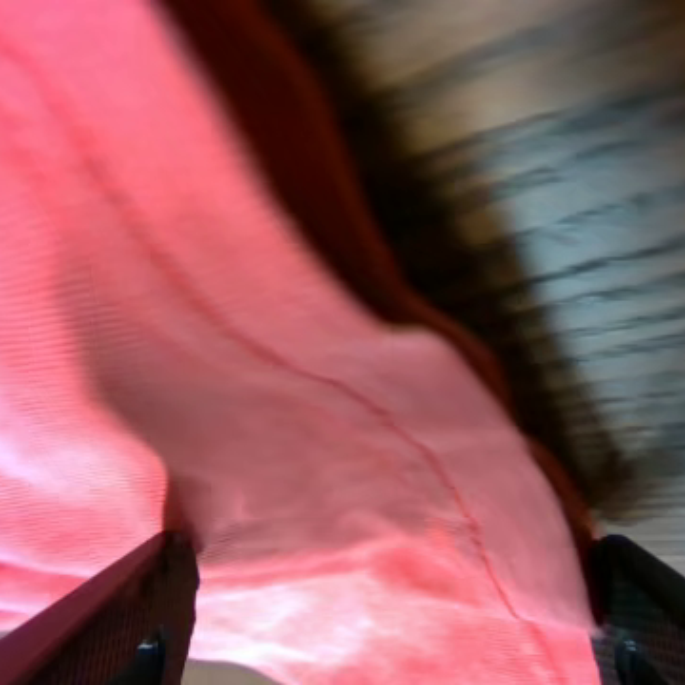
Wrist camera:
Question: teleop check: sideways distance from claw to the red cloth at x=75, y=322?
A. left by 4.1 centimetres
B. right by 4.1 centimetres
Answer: A. left by 4.1 centimetres

